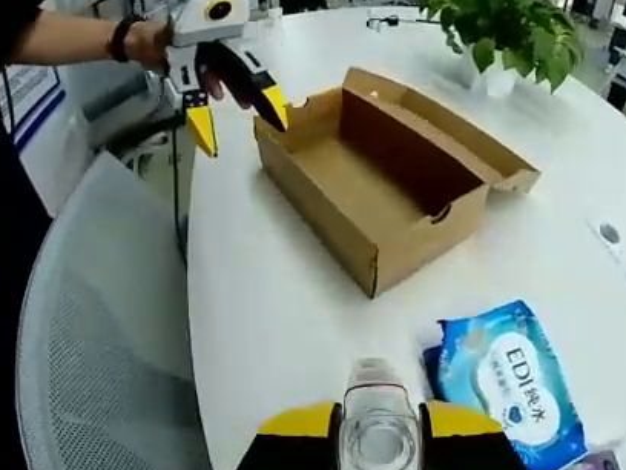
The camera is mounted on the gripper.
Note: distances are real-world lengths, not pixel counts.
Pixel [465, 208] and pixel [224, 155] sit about 411 mm from each other.
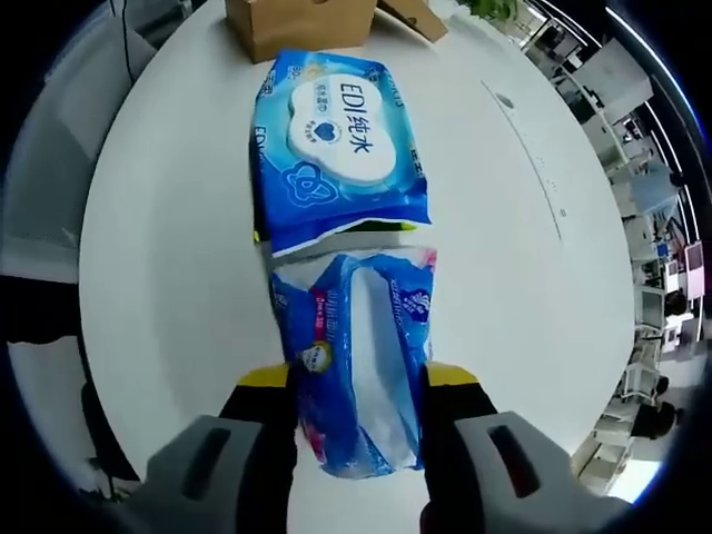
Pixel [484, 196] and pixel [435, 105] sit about 125 mm from each other.
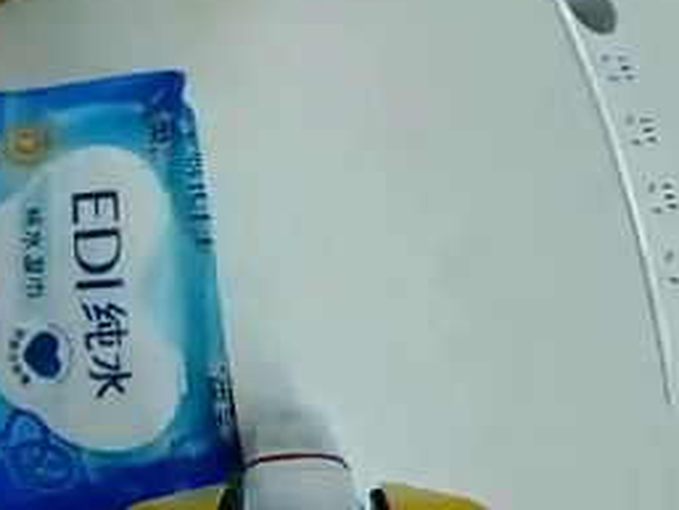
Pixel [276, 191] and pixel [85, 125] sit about 88 mm from each other.
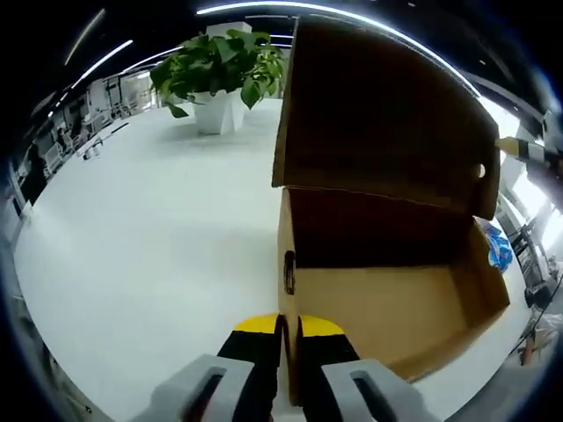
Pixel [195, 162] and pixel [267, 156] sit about 147 mm from each other.
